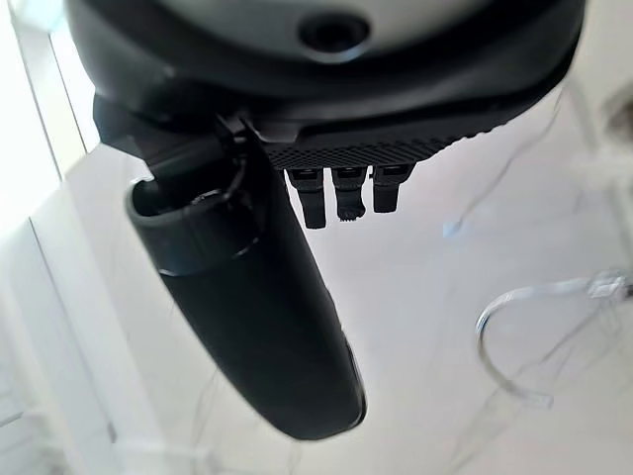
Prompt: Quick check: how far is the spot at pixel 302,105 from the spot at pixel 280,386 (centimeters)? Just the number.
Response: 7.1

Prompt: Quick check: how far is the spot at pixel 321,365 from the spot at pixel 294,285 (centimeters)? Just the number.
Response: 2.8

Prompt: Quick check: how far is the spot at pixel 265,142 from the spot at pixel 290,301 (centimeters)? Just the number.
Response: 3.6

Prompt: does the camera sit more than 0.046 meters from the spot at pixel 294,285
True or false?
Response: True.

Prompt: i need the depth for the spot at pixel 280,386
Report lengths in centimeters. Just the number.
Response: 8.4

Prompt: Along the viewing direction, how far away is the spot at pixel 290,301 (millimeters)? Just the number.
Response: 72

